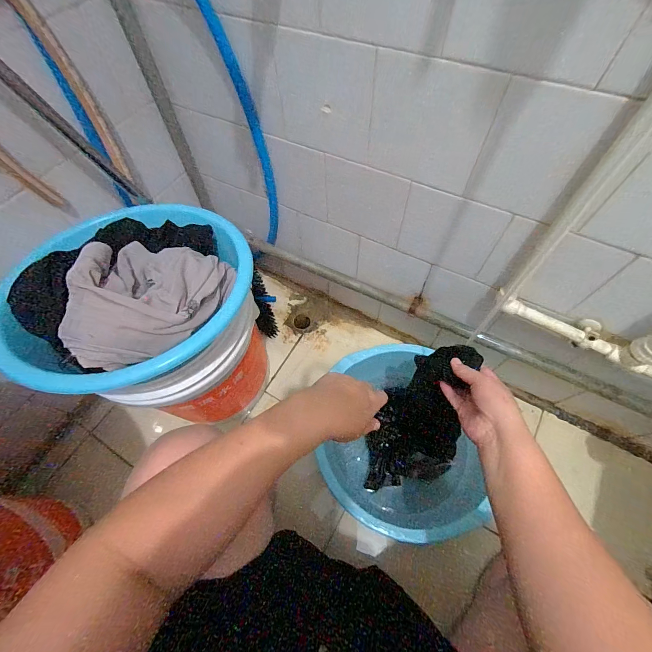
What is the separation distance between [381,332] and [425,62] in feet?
1.940

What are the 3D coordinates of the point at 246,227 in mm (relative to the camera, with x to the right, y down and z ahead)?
(-203, -249, 804)

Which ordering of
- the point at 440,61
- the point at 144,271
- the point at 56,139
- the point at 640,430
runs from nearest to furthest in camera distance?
the point at 440,61, the point at 144,271, the point at 56,139, the point at 640,430

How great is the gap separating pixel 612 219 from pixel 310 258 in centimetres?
53.1

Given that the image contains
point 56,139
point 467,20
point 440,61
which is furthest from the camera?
point 56,139

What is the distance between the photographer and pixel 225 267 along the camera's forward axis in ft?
1.510

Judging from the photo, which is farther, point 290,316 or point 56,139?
point 290,316

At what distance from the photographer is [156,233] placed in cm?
52.0

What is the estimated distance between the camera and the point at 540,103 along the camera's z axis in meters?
0.338

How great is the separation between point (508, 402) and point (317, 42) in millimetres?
487

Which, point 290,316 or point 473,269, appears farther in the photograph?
point 290,316

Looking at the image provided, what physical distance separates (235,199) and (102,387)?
54.3 cm

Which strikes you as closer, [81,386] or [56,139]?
[81,386]

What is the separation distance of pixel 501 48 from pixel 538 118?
0.082m

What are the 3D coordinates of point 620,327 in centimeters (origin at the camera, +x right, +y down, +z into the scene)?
(44.2, 0.2, 48.5)

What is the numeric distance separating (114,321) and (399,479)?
603mm

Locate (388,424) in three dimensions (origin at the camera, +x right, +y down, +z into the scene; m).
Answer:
(0.139, 0.223, 0.716)

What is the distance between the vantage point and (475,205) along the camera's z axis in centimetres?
45.8

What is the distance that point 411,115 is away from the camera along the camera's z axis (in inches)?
16.30

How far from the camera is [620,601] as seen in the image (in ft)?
0.764

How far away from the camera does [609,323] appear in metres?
0.491

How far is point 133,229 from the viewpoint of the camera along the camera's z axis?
0.506 meters

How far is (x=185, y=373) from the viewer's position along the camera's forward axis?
45.4 centimetres
